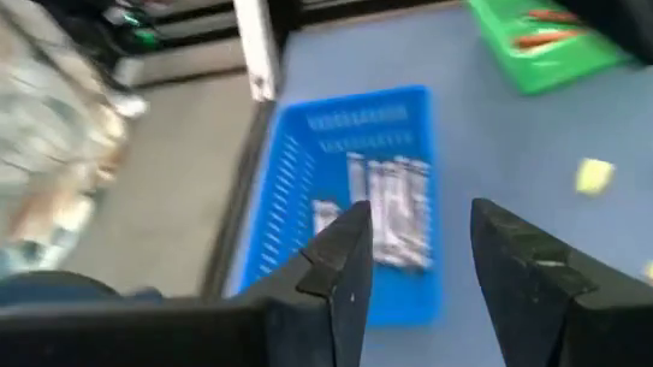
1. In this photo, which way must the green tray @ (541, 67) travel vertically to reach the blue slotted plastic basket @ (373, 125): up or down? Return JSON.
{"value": "down"}
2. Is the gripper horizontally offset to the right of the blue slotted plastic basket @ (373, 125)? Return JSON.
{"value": true}
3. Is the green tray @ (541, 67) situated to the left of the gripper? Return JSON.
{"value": false}
